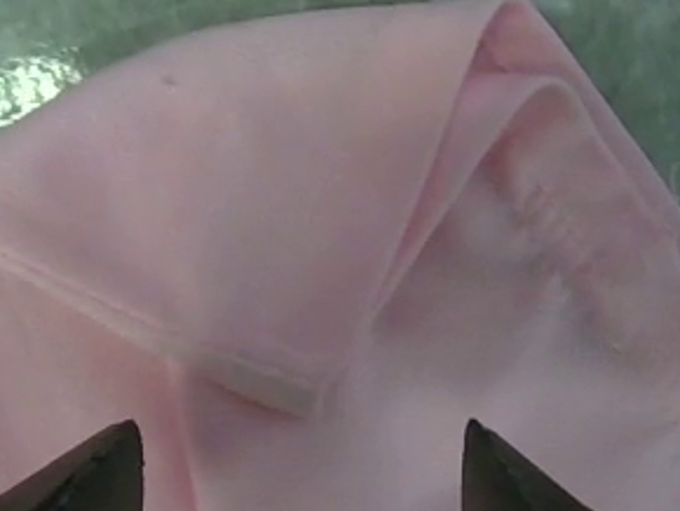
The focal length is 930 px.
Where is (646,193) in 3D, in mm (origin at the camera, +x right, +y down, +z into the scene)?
(55, -11, 169)

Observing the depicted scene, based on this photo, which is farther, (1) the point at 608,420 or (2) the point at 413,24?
(1) the point at 608,420

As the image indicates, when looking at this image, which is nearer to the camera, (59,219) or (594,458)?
(59,219)

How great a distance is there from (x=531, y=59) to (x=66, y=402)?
102 mm

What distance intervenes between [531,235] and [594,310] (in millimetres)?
19

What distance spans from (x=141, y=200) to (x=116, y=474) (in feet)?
0.150

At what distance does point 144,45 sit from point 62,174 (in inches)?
1.14

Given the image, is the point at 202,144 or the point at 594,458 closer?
the point at 202,144

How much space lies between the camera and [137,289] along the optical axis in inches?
5.88

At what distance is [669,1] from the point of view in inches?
6.32

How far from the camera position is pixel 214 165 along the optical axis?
15.6 centimetres

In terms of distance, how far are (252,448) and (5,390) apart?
45 millimetres

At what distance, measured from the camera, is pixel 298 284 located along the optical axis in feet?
0.542

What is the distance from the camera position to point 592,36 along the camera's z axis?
0.530ft

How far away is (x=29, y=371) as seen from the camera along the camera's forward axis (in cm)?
16.2

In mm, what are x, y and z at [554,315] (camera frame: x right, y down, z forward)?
(40, 11, 173)

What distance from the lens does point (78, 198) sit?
5.70 inches

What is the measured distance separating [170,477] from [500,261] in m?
0.076

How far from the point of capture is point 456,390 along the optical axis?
0.176 meters

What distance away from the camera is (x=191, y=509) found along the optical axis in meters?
0.180

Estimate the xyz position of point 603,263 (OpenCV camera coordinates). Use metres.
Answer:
(0.049, 0.002, 0.171)
